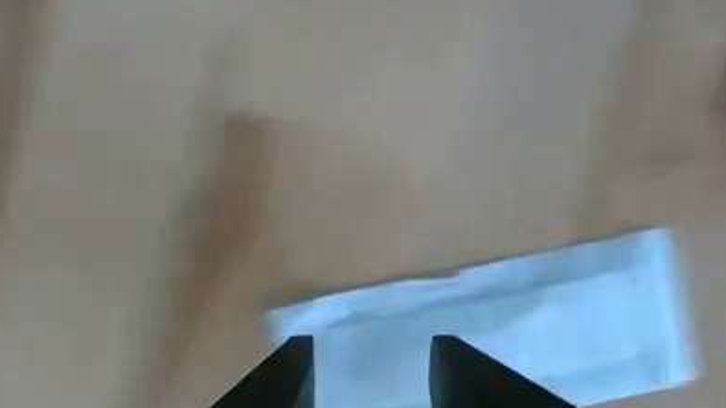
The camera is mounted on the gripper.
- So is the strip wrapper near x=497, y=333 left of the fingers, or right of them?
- Right.
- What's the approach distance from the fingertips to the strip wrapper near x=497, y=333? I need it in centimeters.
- ~2.6 cm.
